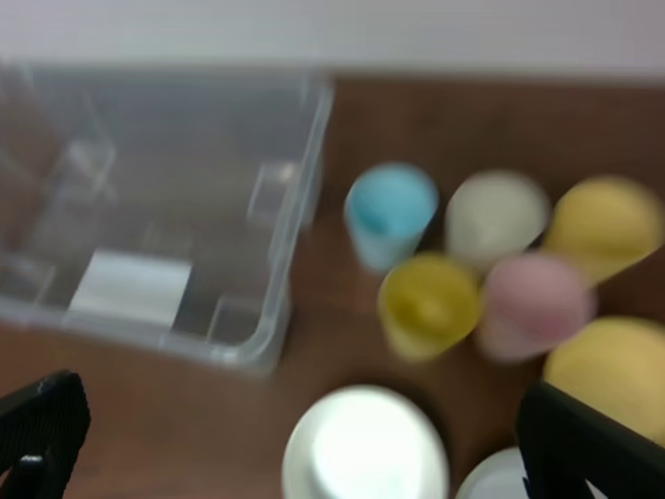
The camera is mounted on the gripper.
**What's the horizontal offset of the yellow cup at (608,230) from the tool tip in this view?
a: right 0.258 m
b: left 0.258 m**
a: right 0.258 m

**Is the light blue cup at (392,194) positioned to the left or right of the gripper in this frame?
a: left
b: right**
b: right

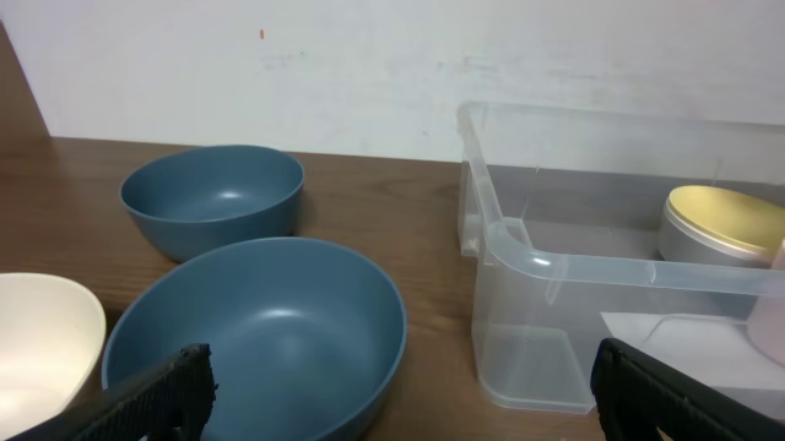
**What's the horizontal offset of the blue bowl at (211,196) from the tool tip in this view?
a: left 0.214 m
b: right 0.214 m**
a: left 0.214 m

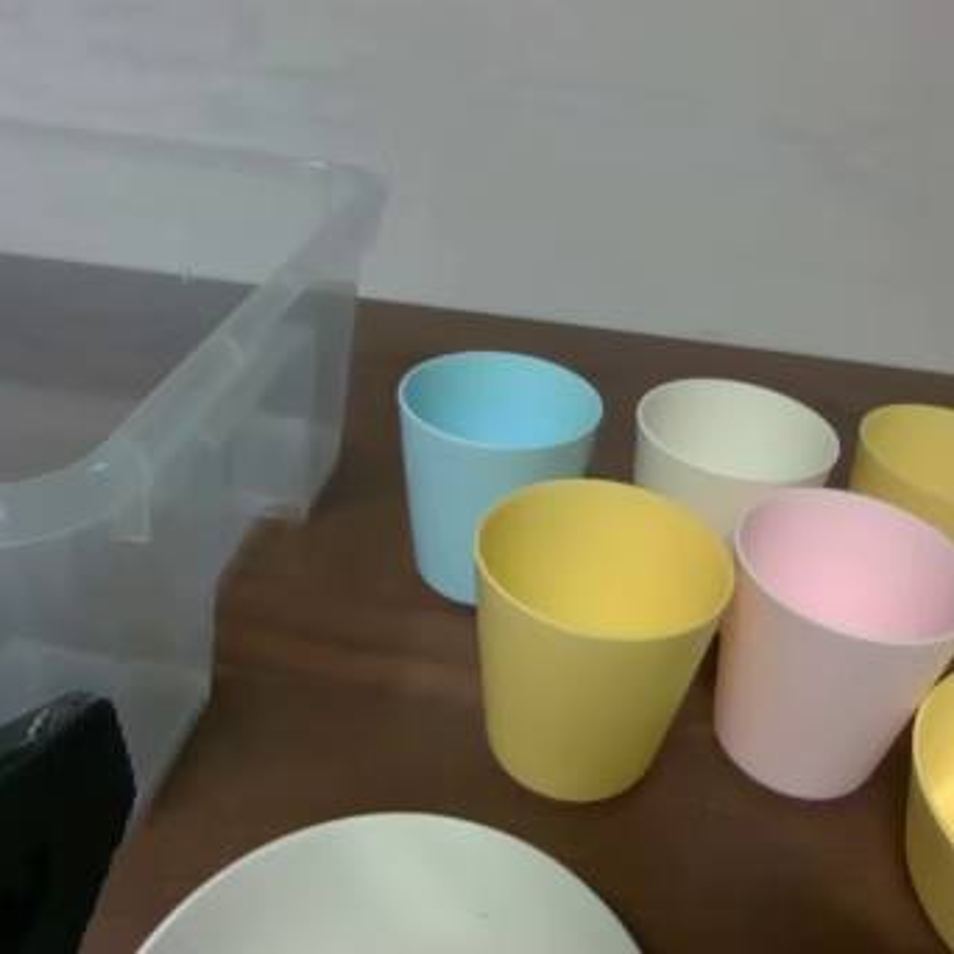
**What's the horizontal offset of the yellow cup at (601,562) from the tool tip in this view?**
right 0.016 m

